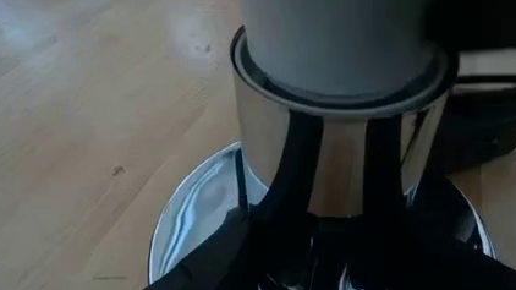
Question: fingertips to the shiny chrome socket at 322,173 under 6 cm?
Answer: Yes.

